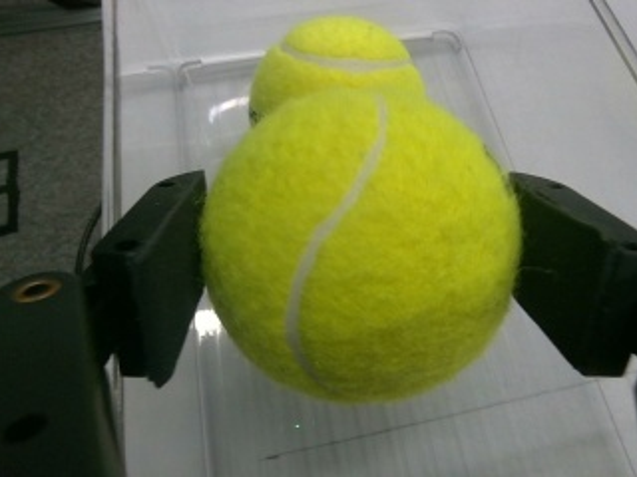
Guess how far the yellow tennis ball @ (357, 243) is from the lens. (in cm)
approximately 7.3cm
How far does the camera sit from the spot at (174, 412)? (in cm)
approximately 15.6cm
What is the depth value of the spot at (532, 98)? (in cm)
approximately 21.4cm
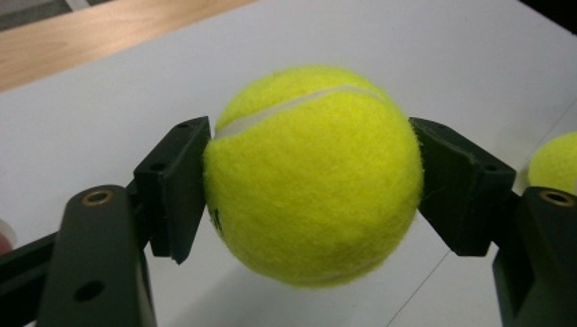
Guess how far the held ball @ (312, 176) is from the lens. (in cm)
approximately 7.5cm
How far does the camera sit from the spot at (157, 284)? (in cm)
approximately 17.2cm
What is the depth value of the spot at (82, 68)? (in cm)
approximately 24.6cm
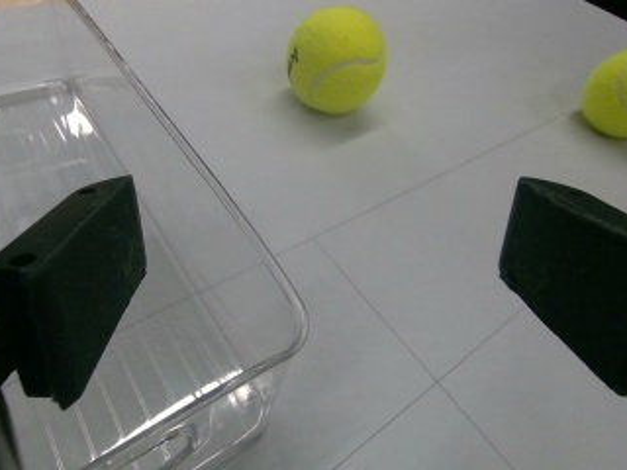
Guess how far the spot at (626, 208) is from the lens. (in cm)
approximately 29.6cm
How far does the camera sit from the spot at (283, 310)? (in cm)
approximately 12.1cm
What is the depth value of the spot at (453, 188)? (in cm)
approximately 27.4cm
